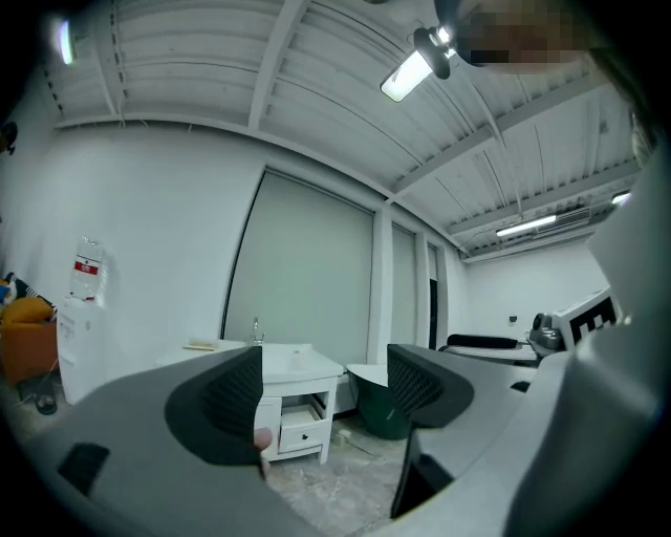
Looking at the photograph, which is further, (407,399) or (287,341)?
(287,341)

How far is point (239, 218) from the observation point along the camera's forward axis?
3.754 ft

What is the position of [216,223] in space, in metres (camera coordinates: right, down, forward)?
(-0.897, -0.354, 1.047)

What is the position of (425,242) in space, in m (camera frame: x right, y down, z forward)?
(1.587, -0.454, 2.455)

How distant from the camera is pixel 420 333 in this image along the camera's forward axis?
7.142 ft

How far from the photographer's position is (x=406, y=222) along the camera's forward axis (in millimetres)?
2332

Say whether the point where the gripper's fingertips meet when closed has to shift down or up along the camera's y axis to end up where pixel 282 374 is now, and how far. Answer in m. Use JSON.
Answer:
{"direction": "down", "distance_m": 0.473}

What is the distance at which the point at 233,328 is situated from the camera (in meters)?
1.114

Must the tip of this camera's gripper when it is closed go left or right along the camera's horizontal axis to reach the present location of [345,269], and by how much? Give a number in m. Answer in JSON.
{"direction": "right", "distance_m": 0.141}

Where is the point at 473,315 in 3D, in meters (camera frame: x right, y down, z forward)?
(3.498, 1.137, 3.072)

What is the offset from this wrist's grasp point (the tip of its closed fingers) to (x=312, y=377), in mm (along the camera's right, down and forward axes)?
(-112, 536, 655)

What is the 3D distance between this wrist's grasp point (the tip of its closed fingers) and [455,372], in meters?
0.078

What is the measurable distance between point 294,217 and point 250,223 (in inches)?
17.31

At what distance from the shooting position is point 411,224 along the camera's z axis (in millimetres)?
2379

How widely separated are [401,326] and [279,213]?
6.857 feet

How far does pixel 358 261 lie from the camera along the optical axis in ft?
6.113

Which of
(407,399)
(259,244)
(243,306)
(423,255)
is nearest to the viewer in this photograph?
(407,399)

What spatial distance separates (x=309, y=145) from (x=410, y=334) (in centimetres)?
276.2

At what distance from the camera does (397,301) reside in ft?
6.850

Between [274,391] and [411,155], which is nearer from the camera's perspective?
[274,391]

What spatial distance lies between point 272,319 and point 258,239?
0.717 m

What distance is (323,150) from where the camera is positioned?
1458 mm

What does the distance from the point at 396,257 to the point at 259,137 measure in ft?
7.393

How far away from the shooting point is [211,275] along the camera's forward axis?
985 mm

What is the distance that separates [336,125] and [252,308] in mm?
1886

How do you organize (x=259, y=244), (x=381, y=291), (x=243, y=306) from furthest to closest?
1. (x=381, y=291)
2. (x=259, y=244)
3. (x=243, y=306)

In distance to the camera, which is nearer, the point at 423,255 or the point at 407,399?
the point at 407,399
